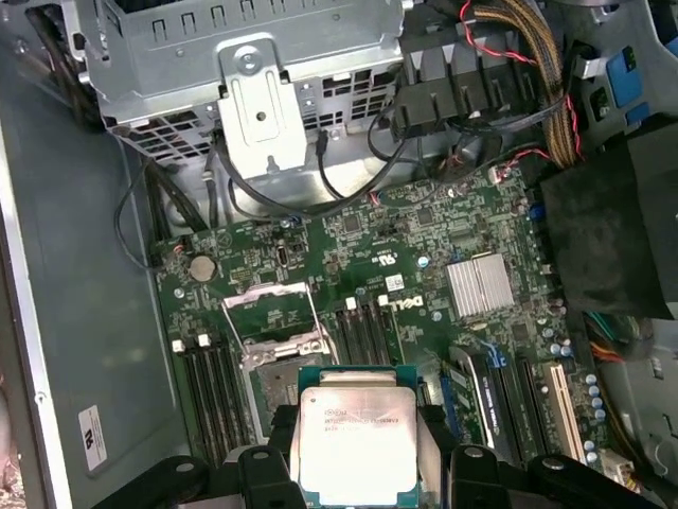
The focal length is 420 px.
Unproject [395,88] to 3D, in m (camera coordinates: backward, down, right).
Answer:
(-0.283, -0.115, 0.040)

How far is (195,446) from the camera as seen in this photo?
0.325m

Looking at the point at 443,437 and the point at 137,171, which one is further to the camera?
the point at 137,171

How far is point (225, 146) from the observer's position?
27.2 centimetres

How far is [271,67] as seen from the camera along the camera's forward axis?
0.259m

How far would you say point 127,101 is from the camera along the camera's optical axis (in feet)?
0.851

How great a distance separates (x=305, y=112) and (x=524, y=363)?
251 millimetres

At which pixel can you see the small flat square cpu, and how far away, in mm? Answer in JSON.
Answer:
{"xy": [358, 441], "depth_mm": 141}

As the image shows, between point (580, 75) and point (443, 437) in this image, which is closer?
point (443, 437)

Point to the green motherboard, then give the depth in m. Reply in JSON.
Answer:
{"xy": [424, 245], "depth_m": 0.333}

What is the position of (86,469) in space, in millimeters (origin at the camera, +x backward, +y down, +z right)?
(-209, 106, -126)

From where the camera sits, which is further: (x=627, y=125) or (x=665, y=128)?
(x=627, y=125)

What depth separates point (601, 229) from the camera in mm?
251

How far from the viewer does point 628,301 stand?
0.241 m

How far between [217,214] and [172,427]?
16.9 centimetres

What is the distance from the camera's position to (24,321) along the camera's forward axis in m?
0.184

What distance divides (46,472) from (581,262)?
1.038 ft

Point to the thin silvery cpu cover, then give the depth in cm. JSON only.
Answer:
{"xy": [267, 314], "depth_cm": 33.1}

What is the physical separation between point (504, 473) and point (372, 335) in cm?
21.9

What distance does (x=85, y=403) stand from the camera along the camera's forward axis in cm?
22.0
